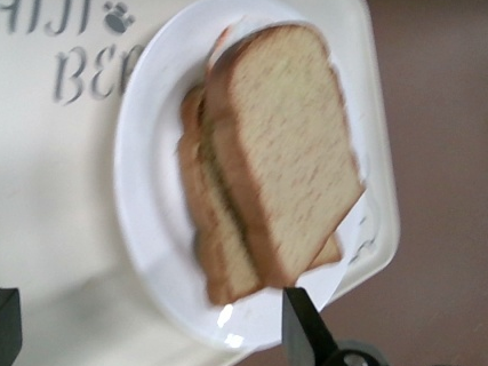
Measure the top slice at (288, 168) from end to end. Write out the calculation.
True span ~ 14.7 cm
Endpoints: (258, 32), (309, 263)
Span in the image = sqrt((309 - 258)**2 + (263 - 32)**2) = 237 px
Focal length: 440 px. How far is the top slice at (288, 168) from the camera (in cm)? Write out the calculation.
Depth = focal length * true span / span in the image = 440 * 14.7 / 237 = 27.3 cm
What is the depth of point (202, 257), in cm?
27.4
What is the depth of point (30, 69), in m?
0.239
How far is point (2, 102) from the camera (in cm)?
22.9
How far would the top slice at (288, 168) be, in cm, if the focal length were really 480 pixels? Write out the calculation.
Depth = focal length * true span / span in the image = 480 * 14.7 / 237 = 29.8 cm
